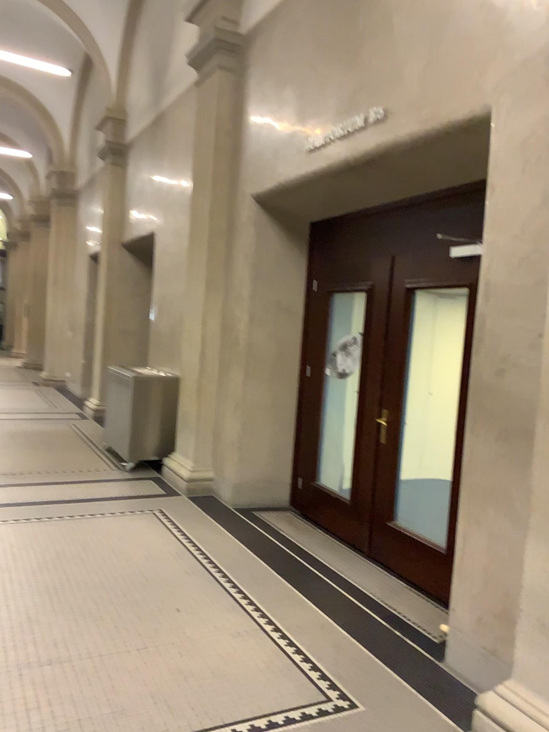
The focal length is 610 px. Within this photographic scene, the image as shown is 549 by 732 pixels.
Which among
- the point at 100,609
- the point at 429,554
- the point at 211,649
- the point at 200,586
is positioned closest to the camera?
the point at 211,649

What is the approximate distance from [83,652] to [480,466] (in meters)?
2.06

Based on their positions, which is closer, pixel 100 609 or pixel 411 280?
pixel 100 609

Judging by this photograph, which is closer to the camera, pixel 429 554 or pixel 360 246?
pixel 429 554

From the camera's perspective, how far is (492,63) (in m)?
2.91

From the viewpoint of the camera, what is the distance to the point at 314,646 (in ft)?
10.1

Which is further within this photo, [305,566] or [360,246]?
[360,246]

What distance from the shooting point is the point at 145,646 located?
2967 millimetres

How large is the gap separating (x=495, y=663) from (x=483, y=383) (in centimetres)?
127

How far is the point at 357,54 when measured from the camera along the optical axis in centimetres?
394

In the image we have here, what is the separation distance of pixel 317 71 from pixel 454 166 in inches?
58.3

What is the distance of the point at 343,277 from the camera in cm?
495

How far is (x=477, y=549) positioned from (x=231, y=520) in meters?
2.54

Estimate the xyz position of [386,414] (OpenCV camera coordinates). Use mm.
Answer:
(800, 402, 4336)

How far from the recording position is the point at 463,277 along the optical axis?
3.75 m

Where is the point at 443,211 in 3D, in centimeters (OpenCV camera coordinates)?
(110, -95, 394)

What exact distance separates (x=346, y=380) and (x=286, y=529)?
128 cm

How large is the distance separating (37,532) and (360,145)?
11.3ft

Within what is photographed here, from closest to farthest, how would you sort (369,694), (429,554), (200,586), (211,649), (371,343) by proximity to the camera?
1. (369,694)
2. (211,649)
3. (200,586)
4. (429,554)
5. (371,343)

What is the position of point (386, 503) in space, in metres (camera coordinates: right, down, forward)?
(0.81, 1.04, 4.36)

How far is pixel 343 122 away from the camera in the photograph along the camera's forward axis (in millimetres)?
4070

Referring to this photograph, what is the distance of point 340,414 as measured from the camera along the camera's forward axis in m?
4.93

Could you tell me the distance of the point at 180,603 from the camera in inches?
135
